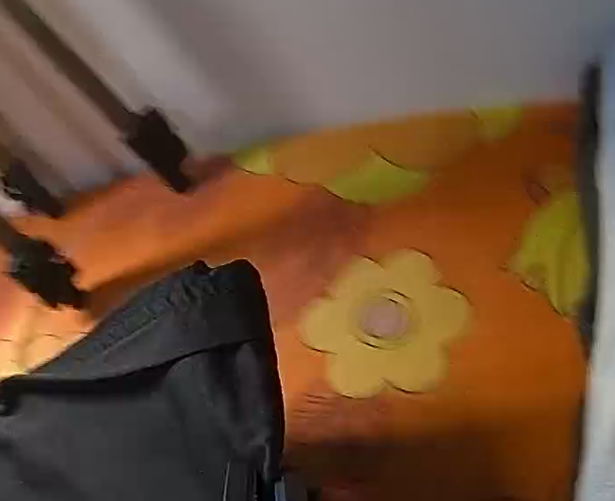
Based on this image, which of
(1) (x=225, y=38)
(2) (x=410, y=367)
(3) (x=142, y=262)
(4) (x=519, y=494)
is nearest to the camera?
(4) (x=519, y=494)

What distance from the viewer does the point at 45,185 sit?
32.7 centimetres

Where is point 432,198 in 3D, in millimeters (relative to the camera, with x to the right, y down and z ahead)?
(54, -23, 233)

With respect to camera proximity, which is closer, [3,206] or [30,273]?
[30,273]

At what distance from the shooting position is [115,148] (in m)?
0.305

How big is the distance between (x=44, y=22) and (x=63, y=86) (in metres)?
0.064

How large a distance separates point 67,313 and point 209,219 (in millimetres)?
93

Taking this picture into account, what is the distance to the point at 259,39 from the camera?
23.7 cm

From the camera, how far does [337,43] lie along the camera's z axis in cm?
23.5

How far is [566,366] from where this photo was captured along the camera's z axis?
0.174 meters

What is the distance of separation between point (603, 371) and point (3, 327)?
30.8cm

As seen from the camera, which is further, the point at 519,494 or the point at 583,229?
the point at 583,229

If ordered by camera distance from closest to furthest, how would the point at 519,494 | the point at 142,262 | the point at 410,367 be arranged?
the point at 519,494 < the point at 410,367 < the point at 142,262

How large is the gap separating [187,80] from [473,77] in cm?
13.7

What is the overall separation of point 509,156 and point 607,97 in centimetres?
5.9

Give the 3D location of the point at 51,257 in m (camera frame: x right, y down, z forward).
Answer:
(-0.125, 0.000, 0.248)

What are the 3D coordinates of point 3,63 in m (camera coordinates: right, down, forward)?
(-0.158, -0.108, 0.250)

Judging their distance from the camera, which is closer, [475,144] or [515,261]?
[515,261]

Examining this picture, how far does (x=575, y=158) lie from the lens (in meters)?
0.220

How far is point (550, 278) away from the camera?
0.636 ft

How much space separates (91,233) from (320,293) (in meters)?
0.155

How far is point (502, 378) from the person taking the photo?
17.9cm

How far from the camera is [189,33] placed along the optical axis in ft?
0.773
